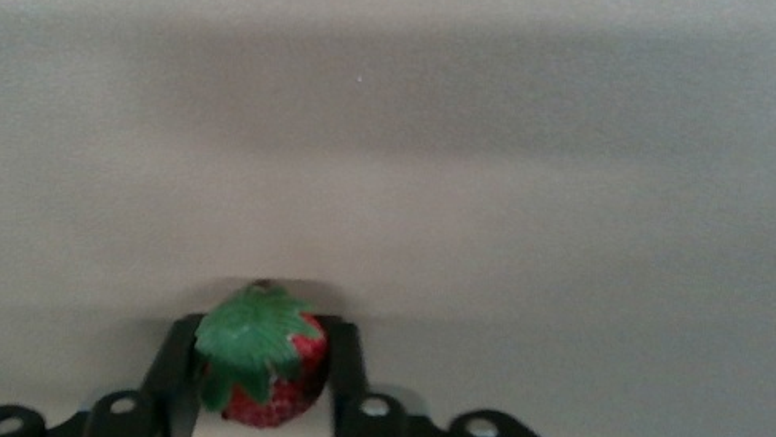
Query: Can I get the width of the small red strawberry? Give it in millimetres.
Result: It's about 29 mm across.
